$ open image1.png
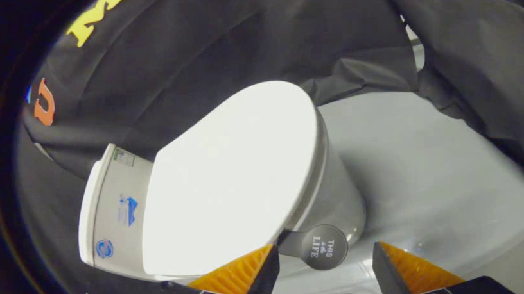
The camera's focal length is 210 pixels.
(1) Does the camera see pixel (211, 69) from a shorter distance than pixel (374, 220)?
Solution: no
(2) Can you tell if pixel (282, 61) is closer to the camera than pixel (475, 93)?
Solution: no
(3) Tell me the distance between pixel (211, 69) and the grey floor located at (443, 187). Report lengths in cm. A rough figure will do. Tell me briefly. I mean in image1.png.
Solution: I'd say 100 cm.
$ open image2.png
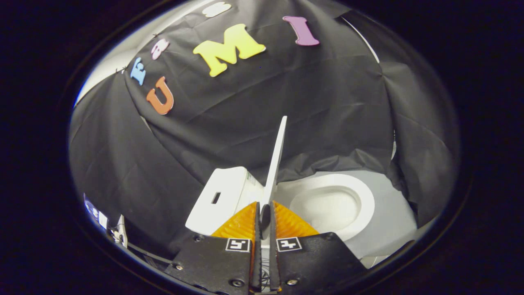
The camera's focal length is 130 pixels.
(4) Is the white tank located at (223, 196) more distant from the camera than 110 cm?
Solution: no
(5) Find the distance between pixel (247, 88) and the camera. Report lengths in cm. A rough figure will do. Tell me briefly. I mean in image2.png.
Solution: About 75 cm.
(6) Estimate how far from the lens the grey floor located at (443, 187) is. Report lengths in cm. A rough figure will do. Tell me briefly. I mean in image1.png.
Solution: 37 cm.
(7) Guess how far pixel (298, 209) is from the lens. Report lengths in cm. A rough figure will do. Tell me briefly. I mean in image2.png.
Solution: About 51 cm.
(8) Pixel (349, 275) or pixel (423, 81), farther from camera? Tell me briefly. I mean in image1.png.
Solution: Farther: pixel (423, 81)
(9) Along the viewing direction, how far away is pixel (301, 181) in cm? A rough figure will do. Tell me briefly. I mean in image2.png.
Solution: Looks like 57 cm.
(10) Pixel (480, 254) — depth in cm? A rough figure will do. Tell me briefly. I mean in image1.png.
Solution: 20 cm from the camera.
